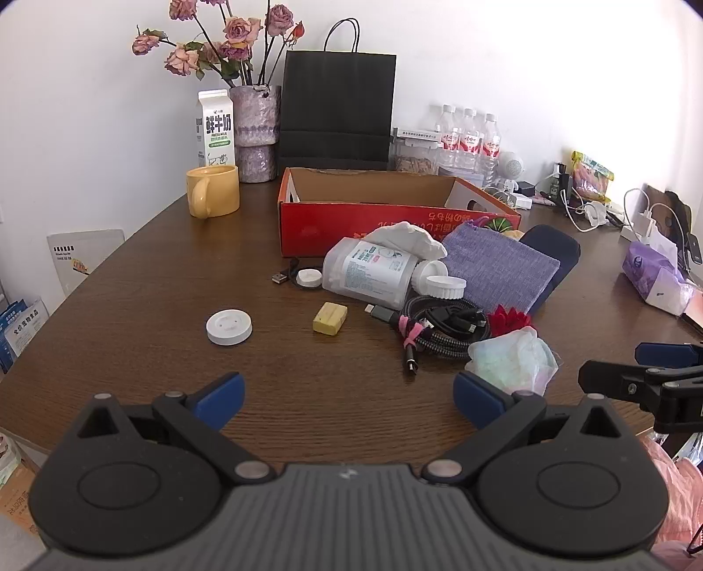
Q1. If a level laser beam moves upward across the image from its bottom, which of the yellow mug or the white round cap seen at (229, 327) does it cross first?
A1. the white round cap

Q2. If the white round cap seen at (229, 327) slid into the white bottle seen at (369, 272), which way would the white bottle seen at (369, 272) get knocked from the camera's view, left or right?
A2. right

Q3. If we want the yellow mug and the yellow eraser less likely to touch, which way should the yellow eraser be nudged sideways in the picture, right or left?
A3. right

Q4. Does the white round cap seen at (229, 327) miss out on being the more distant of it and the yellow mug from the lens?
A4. yes

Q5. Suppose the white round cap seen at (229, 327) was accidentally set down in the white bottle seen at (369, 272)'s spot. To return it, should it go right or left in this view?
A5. left

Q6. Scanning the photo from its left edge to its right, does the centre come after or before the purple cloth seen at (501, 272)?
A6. before

